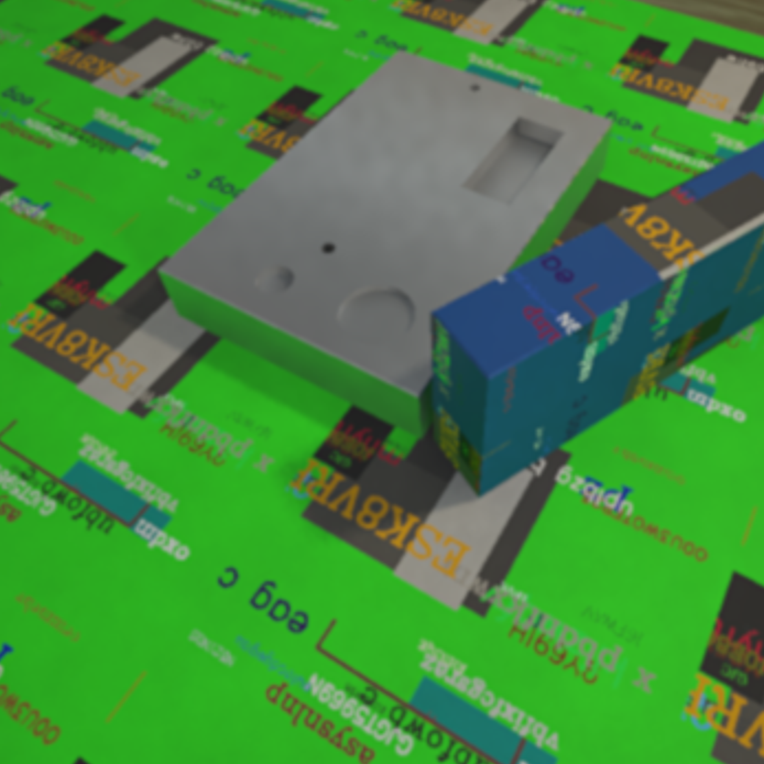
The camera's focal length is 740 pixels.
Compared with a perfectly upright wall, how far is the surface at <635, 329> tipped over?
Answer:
0 degrees
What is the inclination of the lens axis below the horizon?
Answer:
56 degrees
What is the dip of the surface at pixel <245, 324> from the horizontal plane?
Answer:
89 degrees
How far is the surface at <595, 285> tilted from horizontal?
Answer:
0 degrees
